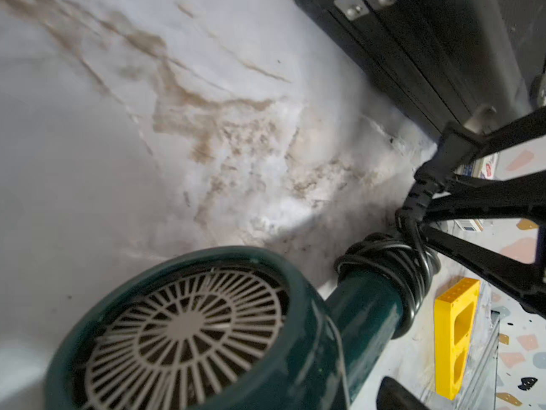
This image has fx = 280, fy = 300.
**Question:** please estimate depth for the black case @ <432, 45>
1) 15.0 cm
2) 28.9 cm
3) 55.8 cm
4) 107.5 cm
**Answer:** 1

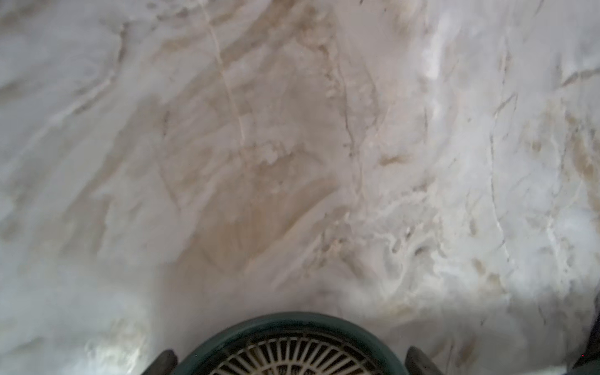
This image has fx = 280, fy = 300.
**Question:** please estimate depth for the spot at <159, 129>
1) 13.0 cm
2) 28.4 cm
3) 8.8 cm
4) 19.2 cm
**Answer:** 3

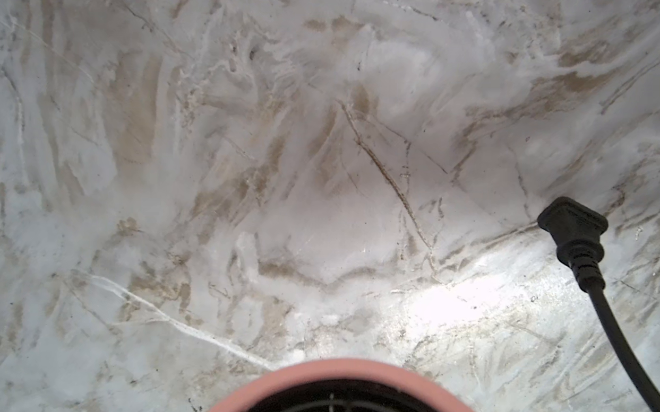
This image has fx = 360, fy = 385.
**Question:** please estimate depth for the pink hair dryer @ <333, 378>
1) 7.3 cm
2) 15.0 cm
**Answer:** 1

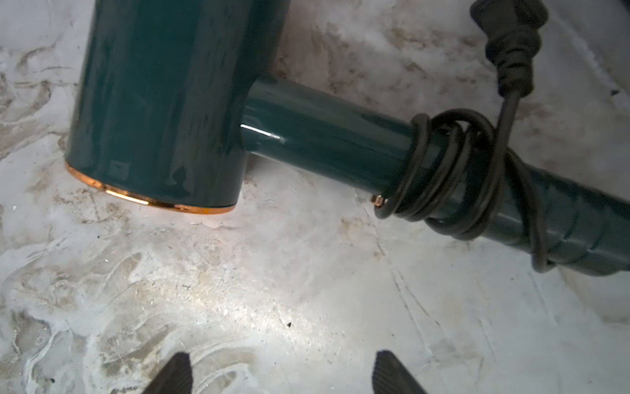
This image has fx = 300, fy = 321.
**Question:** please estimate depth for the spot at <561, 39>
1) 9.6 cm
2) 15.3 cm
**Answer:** 2

